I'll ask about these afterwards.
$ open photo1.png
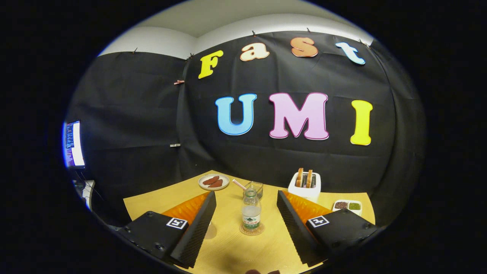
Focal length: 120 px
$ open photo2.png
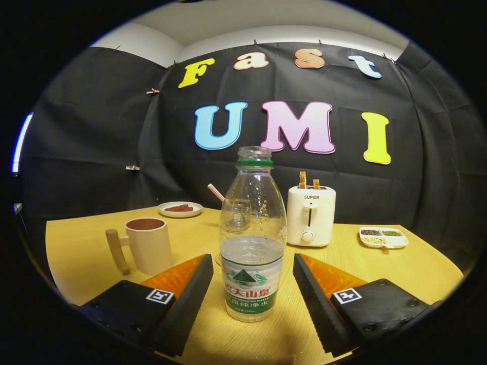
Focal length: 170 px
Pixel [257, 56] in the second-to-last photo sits sixty-nine centimetres from the camera.
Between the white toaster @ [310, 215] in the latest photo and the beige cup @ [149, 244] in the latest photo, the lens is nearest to the beige cup.
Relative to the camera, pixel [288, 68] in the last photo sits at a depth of seventy-one centimetres.
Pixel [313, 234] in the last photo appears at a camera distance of thirty-six centimetres.
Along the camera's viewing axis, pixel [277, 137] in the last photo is seventy-two centimetres out.
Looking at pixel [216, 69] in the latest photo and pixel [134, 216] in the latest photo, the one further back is pixel [216, 69] in the latest photo.
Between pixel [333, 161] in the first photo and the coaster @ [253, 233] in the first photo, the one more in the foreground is the coaster @ [253, 233] in the first photo.
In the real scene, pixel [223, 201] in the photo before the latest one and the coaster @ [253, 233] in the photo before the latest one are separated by twenty-eight centimetres, point to point.
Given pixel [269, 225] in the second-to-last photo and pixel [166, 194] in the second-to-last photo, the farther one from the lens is pixel [166, 194] in the second-to-last photo.
